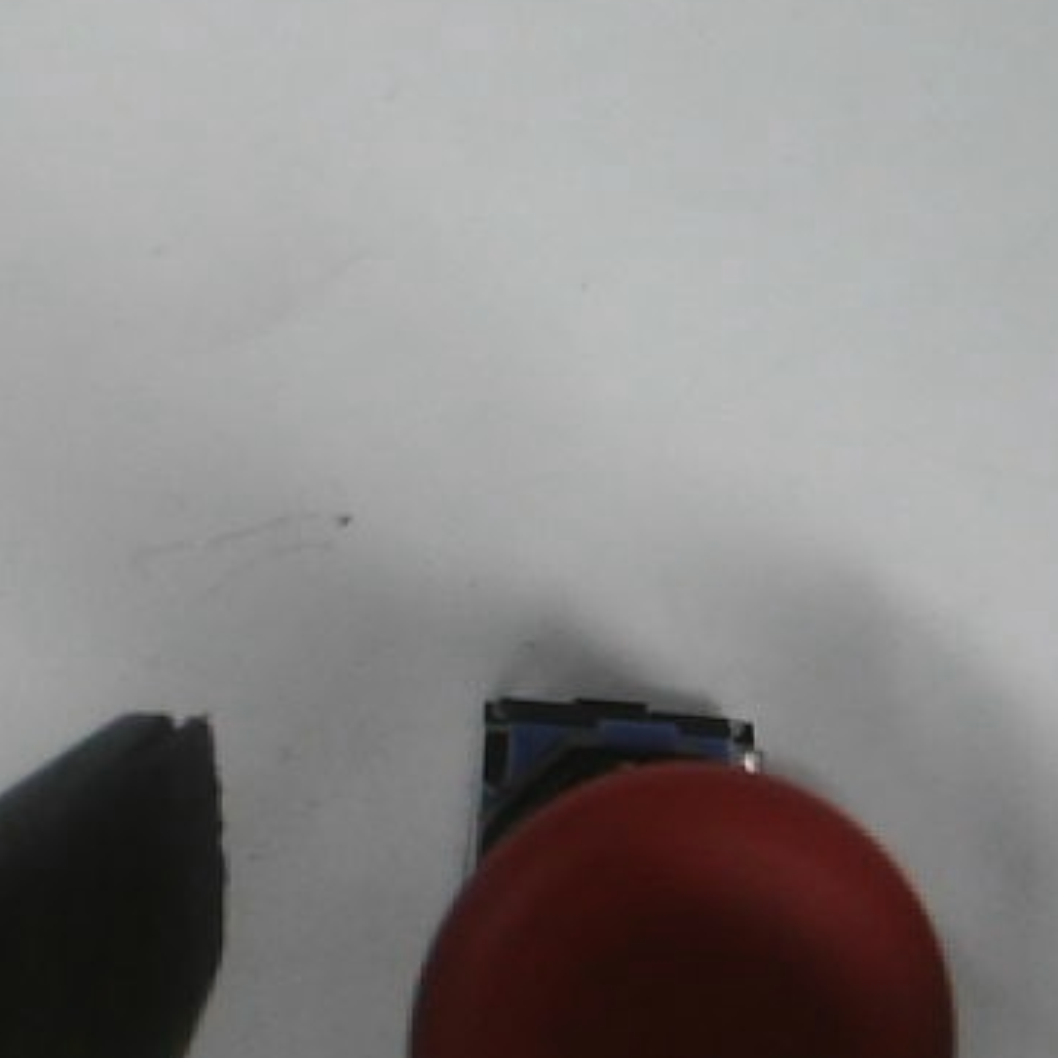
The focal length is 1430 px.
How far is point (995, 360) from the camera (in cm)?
18.7
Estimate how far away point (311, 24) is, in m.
0.178
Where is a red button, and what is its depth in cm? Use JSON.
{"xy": [685, 1039], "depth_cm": 9.8}
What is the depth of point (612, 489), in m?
0.178
